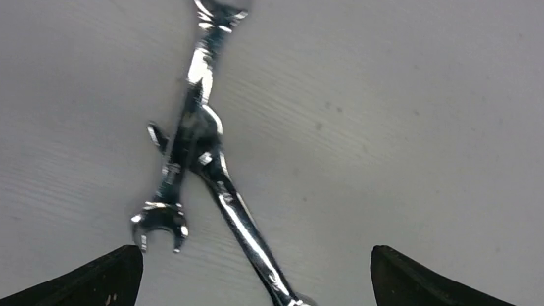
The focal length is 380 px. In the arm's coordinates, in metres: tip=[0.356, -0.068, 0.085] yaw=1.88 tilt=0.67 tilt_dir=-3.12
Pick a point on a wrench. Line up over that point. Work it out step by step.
Wrench: at (221, 10)
Going straight down, the gripper lands at: (226, 200)
Error right in the picture ≈ 0.001 m
Error up in the picture ≈ 0.104 m
Picture right, in the arm's axes = (cos(yaw), sin(yaw)) = (cos(1.88), sin(1.88)) = (-0.304, 0.953)
Picture up, in the arm's axes = (-sin(yaw), cos(yaw)) = (-0.953, -0.304)
Move = error right · picture right + error up · picture up = 0.001 · (-0.304, 0.953) + 0.104 · (-0.953, -0.304) = (-0.099, -0.031) m
Goal = tip + move = (0.356, -0.068) + (-0.099, -0.031) = (0.257, -0.099) m
Distance to move = √((-0.099)² + (-0.031)²) = 0.104 m
Lined up before the move (within 0.02 m)? 0.104 ≥ 0.02, so no
